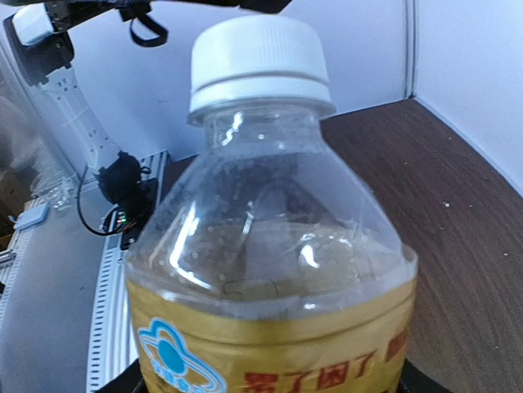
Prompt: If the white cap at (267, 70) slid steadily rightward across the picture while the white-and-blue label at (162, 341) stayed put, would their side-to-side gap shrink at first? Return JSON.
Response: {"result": "no"}

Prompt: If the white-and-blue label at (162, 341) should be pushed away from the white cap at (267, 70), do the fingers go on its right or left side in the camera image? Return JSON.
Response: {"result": "right"}

